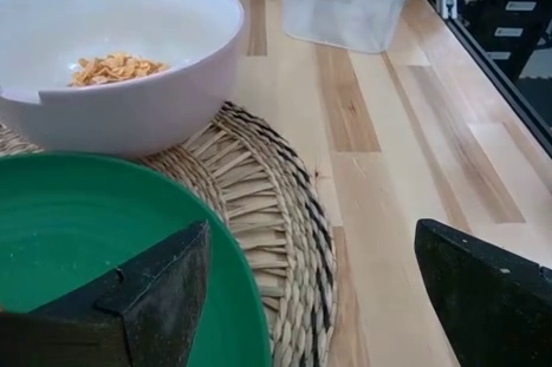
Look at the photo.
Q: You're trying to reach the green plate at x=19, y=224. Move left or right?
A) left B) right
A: A
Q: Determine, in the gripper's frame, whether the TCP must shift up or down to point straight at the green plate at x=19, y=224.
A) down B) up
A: A
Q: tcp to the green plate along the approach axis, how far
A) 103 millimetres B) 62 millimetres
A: A
